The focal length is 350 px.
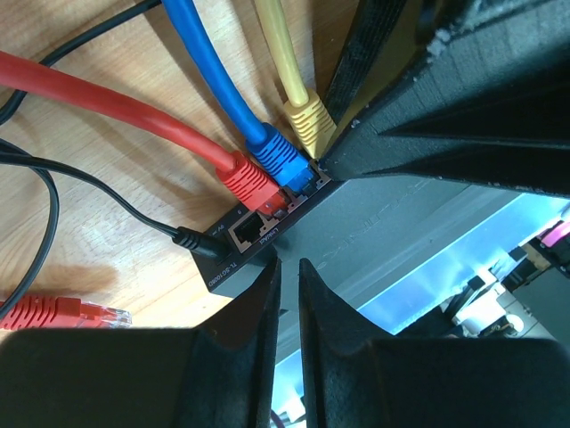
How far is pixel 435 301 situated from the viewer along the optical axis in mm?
693

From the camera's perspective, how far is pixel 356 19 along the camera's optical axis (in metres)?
0.099

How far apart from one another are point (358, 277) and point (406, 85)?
0.257 metres

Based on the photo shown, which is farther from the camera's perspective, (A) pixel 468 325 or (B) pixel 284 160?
(A) pixel 468 325

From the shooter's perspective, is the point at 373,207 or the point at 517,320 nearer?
the point at 373,207

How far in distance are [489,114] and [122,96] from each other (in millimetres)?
83

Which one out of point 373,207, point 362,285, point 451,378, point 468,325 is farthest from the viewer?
point 468,325

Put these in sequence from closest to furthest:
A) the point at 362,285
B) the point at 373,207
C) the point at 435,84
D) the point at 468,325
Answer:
the point at 435,84 → the point at 373,207 → the point at 362,285 → the point at 468,325

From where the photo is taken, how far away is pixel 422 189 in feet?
0.565

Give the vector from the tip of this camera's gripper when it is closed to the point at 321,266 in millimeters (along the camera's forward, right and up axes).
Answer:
(28, 16, -5)

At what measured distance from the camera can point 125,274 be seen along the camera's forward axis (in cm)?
14.5

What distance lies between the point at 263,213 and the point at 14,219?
78 mm

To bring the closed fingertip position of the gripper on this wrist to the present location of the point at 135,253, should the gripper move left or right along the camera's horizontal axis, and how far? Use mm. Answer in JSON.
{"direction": "left", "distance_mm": 61}

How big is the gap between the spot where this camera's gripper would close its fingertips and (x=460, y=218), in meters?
0.252

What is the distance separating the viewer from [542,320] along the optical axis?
3.676 meters

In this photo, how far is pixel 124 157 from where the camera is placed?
10.4 cm

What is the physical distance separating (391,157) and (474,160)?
23mm

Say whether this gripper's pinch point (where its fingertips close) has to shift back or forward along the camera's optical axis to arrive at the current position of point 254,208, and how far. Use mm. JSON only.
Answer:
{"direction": "back", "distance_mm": 22}

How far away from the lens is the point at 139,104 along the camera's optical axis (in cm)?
8.2

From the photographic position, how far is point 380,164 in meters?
0.111

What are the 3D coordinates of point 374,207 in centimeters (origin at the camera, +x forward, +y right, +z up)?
(15.9, 3.8, 0.4)

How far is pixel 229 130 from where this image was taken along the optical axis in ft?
0.384

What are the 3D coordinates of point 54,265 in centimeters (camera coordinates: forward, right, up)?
(12.1, -8.3, -1.7)

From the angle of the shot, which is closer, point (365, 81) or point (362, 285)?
point (365, 81)

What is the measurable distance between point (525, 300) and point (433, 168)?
468.2 cm

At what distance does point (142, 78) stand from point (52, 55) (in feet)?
0.067

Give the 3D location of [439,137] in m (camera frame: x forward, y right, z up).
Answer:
(0.084, 0.036, 0.019)
